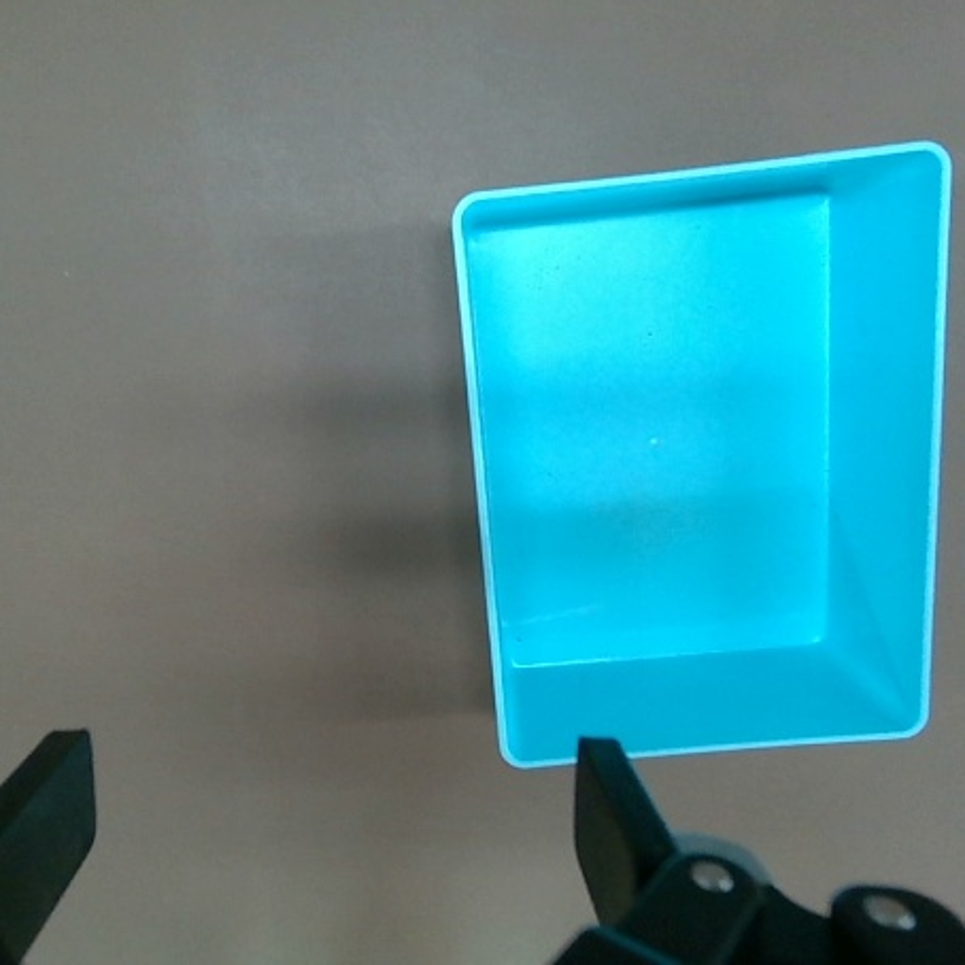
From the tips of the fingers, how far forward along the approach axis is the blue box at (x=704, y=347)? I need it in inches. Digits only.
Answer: 14.1
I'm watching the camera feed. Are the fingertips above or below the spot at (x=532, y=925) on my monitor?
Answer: above
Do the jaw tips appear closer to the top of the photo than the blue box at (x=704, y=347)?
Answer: no
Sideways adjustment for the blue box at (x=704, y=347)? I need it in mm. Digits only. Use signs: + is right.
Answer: 206
